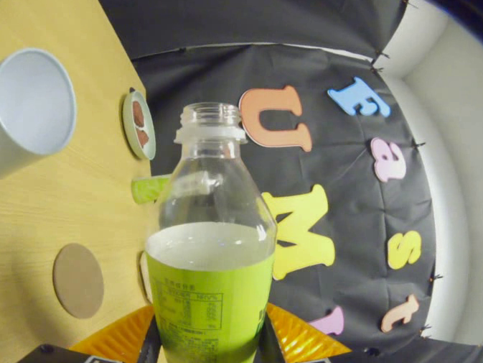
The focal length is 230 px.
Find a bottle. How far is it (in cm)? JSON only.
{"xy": [211, 239], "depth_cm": 9.1}
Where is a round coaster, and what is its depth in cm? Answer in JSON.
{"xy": [77, 270], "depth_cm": 27.8}
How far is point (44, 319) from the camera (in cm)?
16.8
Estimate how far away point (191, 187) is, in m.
0.098
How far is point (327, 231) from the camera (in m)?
0.807
